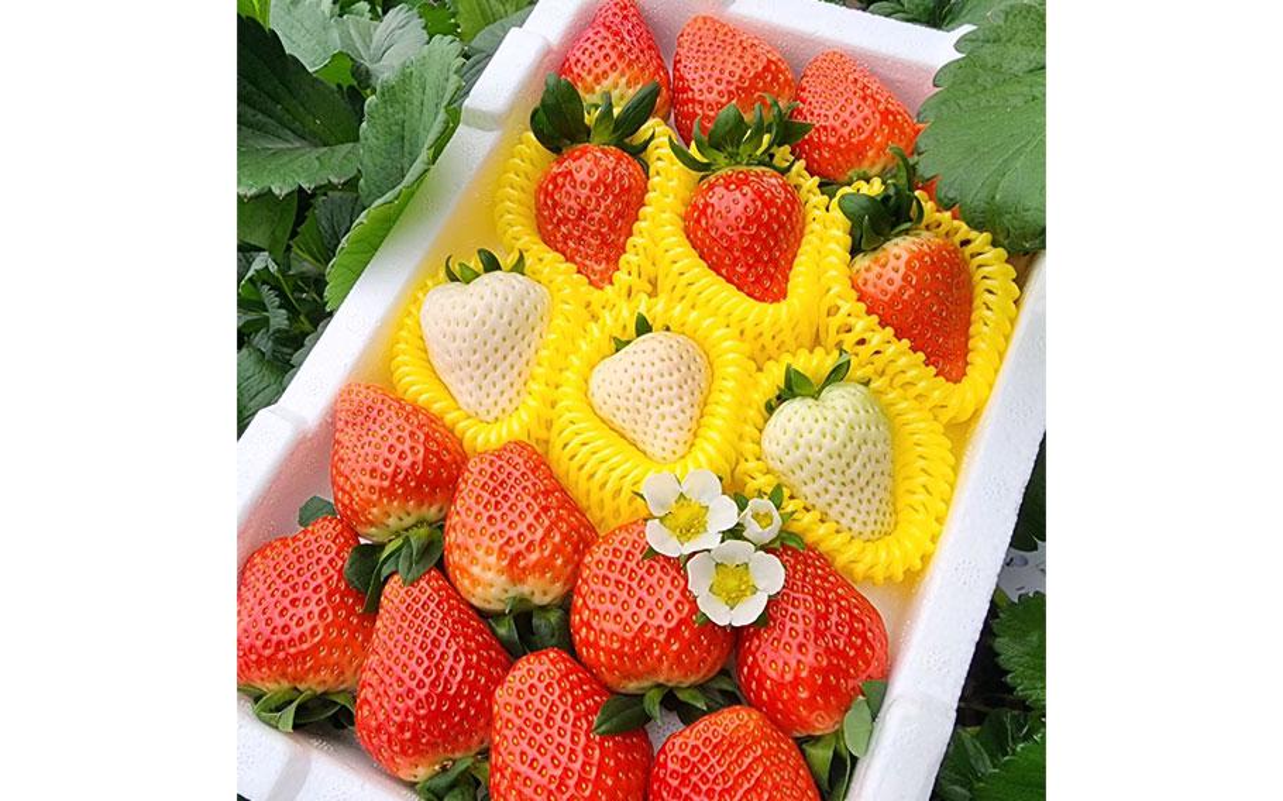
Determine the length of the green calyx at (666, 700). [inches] 1.5 inches
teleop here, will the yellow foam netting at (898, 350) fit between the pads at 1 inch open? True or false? False
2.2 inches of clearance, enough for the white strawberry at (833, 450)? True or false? True
